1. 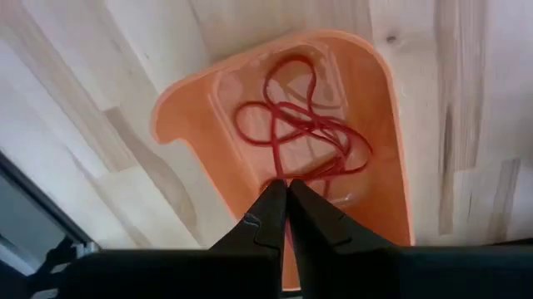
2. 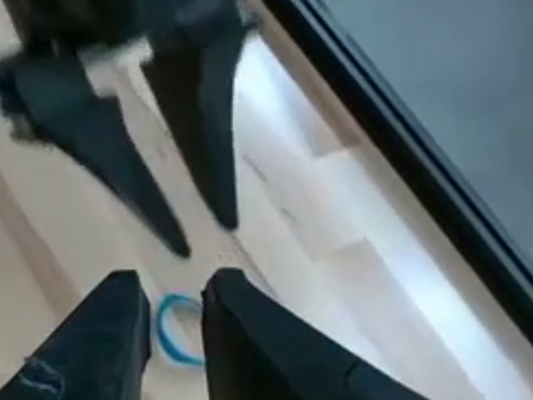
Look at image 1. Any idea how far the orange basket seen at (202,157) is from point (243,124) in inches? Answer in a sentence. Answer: I'd say 1.6 inches.
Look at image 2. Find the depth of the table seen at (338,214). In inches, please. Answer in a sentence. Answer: It's about 16.5 inches away.
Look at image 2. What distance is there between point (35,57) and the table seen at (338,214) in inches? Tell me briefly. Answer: Approximately 9.3 inches.
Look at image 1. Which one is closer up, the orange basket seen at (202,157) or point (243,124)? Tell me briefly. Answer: Closer: the orange basket seen at (202,157)
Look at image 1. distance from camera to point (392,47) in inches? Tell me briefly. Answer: Estimated at 6.1 inches.
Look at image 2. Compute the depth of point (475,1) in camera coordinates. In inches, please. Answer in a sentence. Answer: Point (475,1) sits about 93.2 inches away.
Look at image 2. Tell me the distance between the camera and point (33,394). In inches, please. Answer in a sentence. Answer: Point (33,394) sits about 2.5 inches away.
